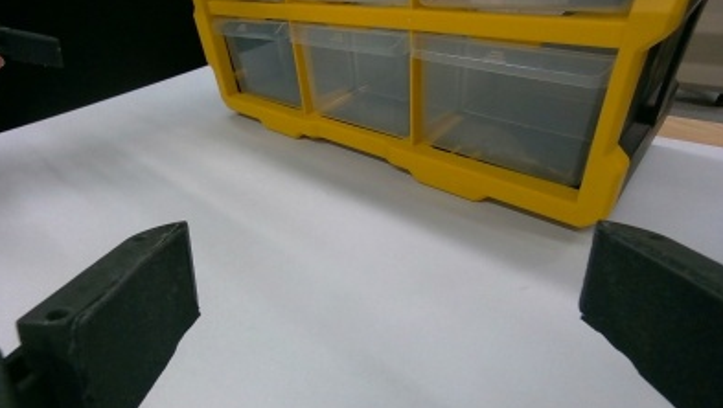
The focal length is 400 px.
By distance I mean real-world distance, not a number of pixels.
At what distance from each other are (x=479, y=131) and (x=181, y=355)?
219 mm

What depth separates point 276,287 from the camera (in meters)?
0.225

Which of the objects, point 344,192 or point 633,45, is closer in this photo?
point 633,45

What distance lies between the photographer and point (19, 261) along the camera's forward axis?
0.266 m

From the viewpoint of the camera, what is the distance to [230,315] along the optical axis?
0.211 metres

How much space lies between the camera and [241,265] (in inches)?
9.59

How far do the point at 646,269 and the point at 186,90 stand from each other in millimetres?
585

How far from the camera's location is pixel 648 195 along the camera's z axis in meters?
0.265

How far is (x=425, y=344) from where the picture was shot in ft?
0.610

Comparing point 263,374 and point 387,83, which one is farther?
point 387,83

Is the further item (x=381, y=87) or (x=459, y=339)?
(x=381, y=87)

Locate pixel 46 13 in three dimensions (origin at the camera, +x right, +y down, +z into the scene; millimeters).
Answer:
(-935, -566, 1161)

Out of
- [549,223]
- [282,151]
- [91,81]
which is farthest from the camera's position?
[91,81]

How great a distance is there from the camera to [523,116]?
0.788 ft

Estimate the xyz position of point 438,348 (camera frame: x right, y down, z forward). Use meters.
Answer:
(0.035, 0.067, 0.184)

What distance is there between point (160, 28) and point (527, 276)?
5.266ft

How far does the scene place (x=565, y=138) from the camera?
0.751ft

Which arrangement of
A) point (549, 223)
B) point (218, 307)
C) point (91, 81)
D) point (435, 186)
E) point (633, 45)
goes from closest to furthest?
1. point (633, 45)
2. point (218, 307)
3. point (549, 223)
4. point (435, 186)
5. point (91, 81)

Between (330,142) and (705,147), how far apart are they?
29.7 cm

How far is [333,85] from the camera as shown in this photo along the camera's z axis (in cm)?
33.8

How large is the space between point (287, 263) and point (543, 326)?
14.2 centimetres

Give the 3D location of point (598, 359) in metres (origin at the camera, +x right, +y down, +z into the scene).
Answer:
(0.102, 0.067, 0.172)
